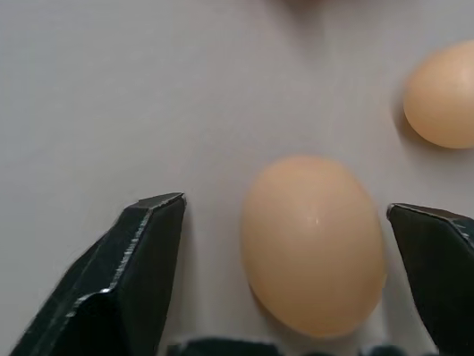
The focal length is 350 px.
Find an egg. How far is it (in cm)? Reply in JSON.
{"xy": [312, 237], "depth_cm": 8.3}
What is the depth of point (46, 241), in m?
0.10
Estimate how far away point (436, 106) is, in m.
0.12
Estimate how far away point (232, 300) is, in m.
0.10
